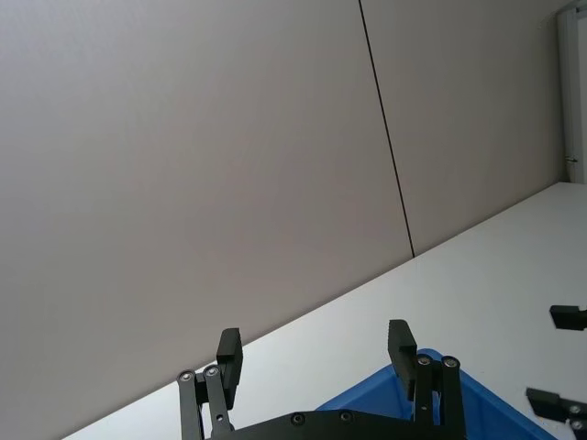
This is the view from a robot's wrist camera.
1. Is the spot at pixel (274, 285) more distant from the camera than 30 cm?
Yes
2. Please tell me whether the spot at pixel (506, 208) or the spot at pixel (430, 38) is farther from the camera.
The spot at pixel (506, 208)
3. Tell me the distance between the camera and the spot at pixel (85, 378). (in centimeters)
50.0 cm
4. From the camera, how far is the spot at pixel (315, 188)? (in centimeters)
59.0 cm
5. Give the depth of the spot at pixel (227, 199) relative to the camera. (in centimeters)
53.6 cm
